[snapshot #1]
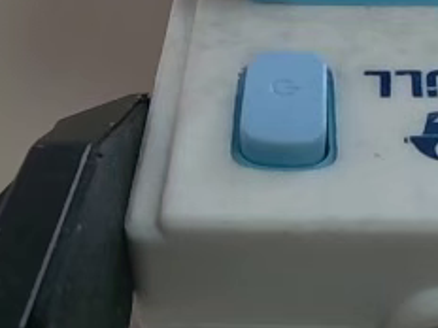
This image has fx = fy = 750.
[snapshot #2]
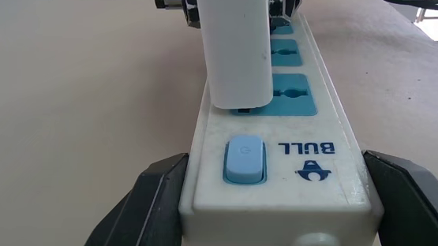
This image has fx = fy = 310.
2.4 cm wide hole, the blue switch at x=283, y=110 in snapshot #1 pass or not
yes
